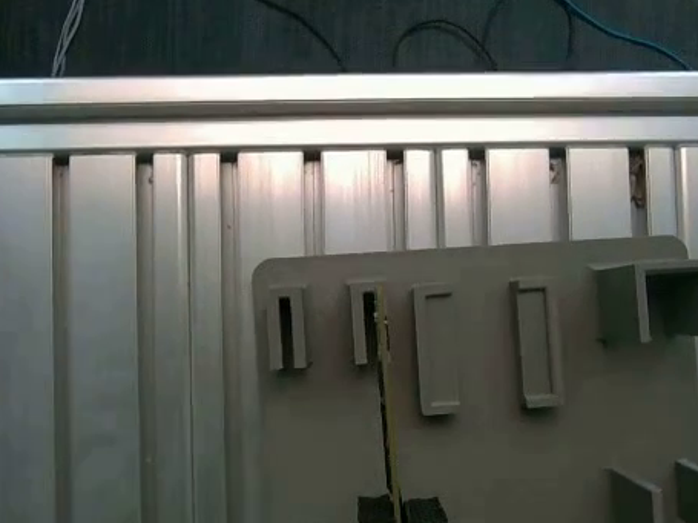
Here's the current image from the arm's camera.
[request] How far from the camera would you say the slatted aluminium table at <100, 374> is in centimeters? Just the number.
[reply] 28.6
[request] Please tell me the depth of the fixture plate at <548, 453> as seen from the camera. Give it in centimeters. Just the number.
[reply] 27.8
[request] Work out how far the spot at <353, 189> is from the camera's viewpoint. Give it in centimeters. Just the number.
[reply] 29.5
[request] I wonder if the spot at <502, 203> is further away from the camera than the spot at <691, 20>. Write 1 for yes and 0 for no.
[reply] 0
